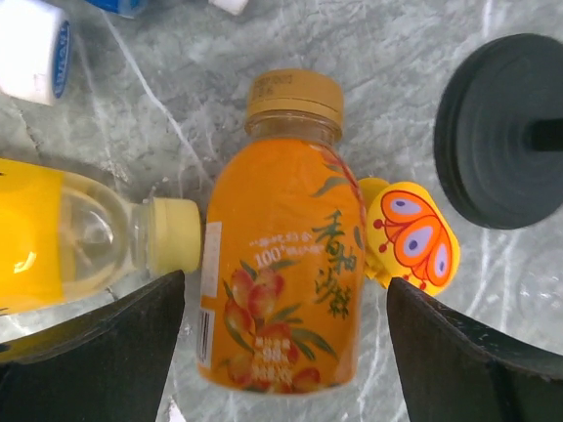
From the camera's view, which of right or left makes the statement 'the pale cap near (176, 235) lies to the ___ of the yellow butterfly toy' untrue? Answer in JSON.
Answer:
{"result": "right"}
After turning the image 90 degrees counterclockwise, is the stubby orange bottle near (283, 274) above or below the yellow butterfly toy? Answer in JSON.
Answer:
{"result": "below"}
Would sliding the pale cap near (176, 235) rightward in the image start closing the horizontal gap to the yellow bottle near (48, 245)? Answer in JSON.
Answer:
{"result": "no"}
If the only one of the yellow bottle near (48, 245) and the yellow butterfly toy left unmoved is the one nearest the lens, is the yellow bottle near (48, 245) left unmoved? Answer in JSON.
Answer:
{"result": "yes"}
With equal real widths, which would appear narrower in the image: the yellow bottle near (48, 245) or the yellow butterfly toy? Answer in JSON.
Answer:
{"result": "the yellow butterfly toy"}
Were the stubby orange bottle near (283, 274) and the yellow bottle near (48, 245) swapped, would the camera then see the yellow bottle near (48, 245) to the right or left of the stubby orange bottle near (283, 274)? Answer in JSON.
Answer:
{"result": "right"}
